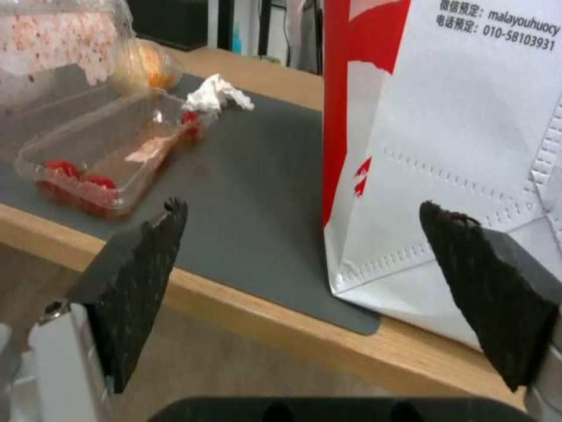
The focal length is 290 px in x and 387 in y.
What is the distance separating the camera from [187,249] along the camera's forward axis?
0.811 ft

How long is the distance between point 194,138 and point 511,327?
1.178ft

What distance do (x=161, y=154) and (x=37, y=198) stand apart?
11.7 centimetres

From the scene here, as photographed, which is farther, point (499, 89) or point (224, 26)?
point (224, 26)

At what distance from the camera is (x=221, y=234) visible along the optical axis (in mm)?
266

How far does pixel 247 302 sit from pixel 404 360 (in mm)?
119

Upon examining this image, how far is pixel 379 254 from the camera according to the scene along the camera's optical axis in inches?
8.13

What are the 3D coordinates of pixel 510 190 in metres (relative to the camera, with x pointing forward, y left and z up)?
(0.167, -0.135, 0.009)

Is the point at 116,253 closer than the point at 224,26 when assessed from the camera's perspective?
Yes

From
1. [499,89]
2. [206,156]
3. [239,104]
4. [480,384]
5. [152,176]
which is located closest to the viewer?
[499,89]

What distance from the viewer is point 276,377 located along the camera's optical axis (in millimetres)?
1001

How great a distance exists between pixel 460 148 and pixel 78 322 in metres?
0.194

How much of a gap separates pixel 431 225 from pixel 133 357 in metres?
0.116

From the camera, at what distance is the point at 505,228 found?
0.564 feet

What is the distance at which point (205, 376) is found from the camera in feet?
3.154

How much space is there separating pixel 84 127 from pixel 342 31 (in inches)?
10.52

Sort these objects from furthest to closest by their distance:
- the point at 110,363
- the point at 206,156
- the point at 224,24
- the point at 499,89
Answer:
the point at 224,24 > the point at 206,156 > the point at 499,89 > the point at 110,363

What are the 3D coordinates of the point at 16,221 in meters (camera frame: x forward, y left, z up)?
(0.253, 0.238, -0.007)

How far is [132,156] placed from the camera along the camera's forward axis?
31.9 cm

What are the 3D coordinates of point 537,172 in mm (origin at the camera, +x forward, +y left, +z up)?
(160, -145, 16)

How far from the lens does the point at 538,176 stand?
16.1 cm

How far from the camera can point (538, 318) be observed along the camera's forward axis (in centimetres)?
7.5

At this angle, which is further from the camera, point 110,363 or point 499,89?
point 499,89
